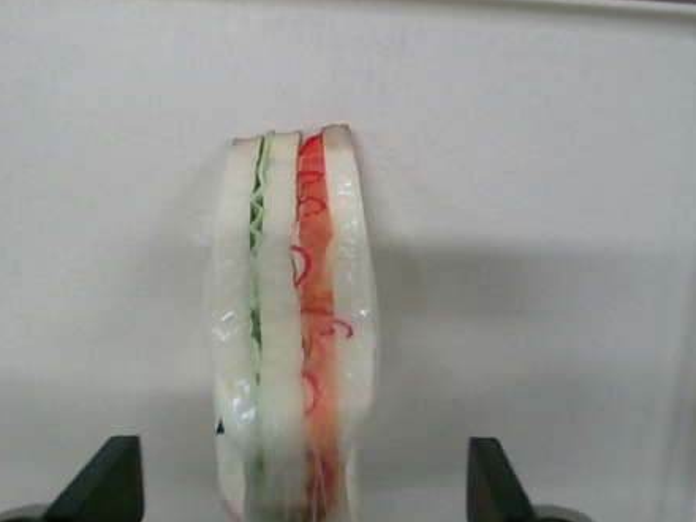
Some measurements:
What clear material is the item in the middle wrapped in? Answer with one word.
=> Plastic
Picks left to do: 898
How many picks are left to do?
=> There are 898 picks left to do.
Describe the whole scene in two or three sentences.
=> A sandwich in clear plastic wrap is seen edge on, showing layers of white bread with green and reddish-orange fillings. The surface behind it is plain and pale, with soft shadows on it. Two dark gripper tips show at the lower left and lower right.
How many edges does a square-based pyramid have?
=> Eight edges
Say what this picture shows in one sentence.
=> A wrapped sandwich with green and red fillings sits against a plain pale surface, with two dark gripper tips at the bottom of the view.
How far is the sandwich located at (291, 344) from me, looking through this camera (inches)?
=> 7.0 inches
Vertically, in the gripper's view, how far is the sandwich located at (291, 344) from the jaws' center line (inches)?
=> 0.9 inches up
